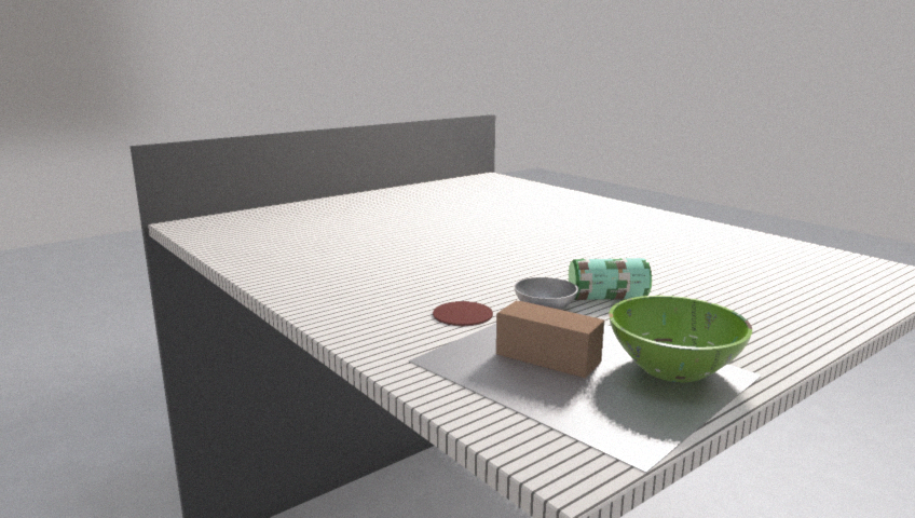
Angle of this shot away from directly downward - 72 deg
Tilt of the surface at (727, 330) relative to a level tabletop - 61 deg
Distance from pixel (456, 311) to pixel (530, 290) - 12.8cm
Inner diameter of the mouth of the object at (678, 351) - 16.2cm
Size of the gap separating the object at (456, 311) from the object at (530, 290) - 4.3cm
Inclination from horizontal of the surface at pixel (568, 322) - 0 deg
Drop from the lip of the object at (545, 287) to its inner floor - 3.3cm
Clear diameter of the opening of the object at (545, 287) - 9.4cm
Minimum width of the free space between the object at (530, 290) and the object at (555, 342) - 8.1cm
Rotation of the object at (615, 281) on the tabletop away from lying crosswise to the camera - 3 deg
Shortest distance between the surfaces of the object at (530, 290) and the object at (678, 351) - 11.4cm
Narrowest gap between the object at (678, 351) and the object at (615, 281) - 13.8cm
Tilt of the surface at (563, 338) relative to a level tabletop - 90 deg
